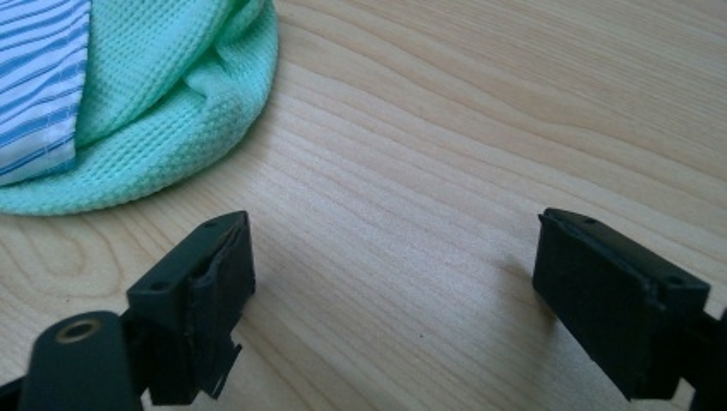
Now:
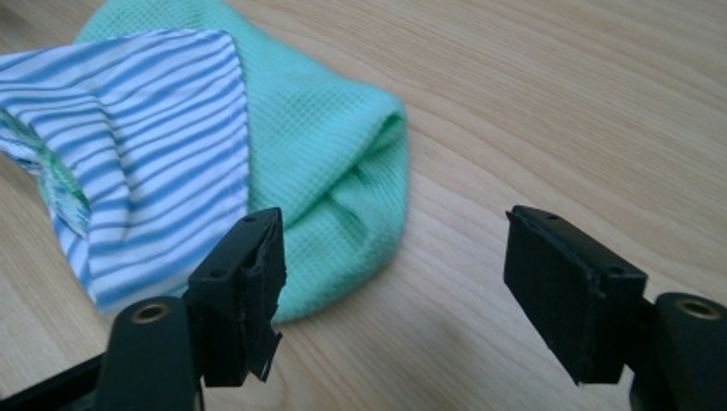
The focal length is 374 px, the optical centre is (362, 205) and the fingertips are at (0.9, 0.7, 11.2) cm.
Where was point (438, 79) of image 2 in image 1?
out of view
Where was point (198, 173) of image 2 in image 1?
[25, 62]
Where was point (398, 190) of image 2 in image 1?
[260, 72]
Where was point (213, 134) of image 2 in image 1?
[49, 25]
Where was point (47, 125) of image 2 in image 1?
out of view
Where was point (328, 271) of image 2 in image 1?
[169, 147]
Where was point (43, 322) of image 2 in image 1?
out of view
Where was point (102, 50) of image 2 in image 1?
out of view
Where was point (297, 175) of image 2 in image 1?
[146, 62]
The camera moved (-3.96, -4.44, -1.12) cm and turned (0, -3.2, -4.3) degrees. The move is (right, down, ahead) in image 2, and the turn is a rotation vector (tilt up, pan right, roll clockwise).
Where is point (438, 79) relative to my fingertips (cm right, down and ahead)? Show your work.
Match in image 1: out of view, so can't triangulate
Estimated depth: about 18.6 cm
Right of the camera = (x - centre x) * depth / focal length = (438 - 362) * 18.6 / 374 = 3.8 cm
Down from the camera = (y - centre y) * depth / focal length = (79 - 205) * 18.6 / 374 = -6.3 cm
Offset = (right, down, depth) - fingertips = (3.8, -6.3, 18.6) - (0.9, 0.7, 11.2) = (2.9, -7.0, 7.4) cm
Between the fingers? no
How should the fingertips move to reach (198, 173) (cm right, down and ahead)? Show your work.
Match in image 1: (25, 62)
Lens distortion: small
Without the rotation = (25, 62) rotated by (0, 3.2, 4.3) degrees = (72, 46)
Disparity in y = 46 - 173 = -127 px
Pixels from centre = 46 - 205 = -159 px
Depth = (focal length * move down - pixels from centre * move ahead) / disparity = (374 * (-4.44) - (-159) * (-1.12)) / (-127) = (-1660.56 - 178.08) / (-127) = -1838.64 / (-127) = 14.5 cm
Right of the camera = (x - centre x) * depth / focal length = (198 - 362) * 14.5 / 374 = -6.4 cm
Down from the camera = (y - centre y) * depth / focal length = (173 - 205) * 14.5 / 374 = -1.2 cm
Offset = (right, down, depth) - fingertips = (-6.4, -1.2, 14.5) - (0.9, 0.7, 11.2) = (-7.3, -1.9, 3.3) cm
Between the fingers? no
